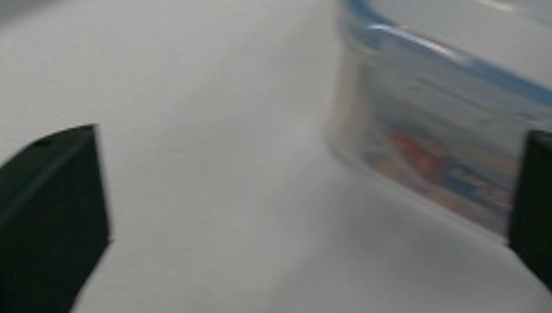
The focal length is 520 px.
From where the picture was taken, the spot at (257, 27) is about 23 centimetres away.
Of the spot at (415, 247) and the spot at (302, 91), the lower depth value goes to the spot at (415, 247).
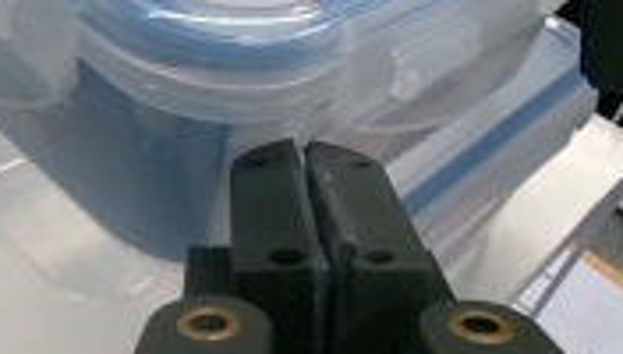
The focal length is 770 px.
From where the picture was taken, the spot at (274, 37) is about 11 centimetres away.
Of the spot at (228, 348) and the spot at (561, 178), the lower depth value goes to the spot at (228, 348).
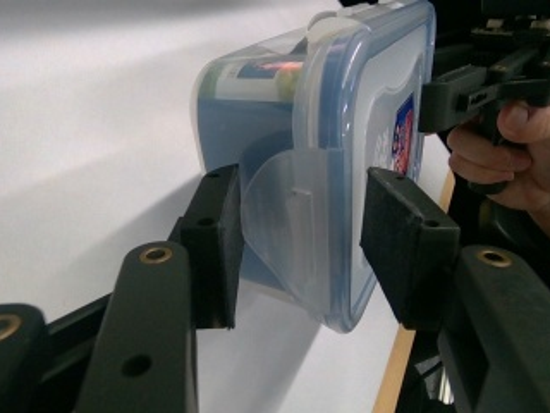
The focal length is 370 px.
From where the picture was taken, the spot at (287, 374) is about 15 centimetres away.
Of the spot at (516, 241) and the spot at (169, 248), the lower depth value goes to the spot at (169, 248).
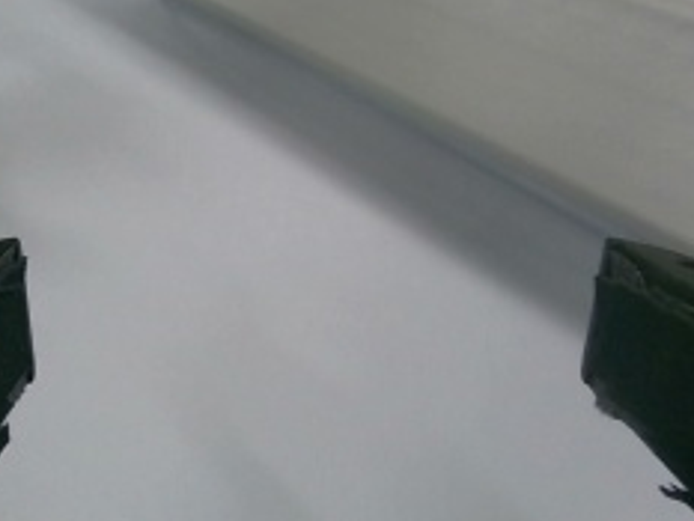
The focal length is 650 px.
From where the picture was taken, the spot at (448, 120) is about 28 centimetres away.
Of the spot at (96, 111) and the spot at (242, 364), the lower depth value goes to the spot at (242, 364).
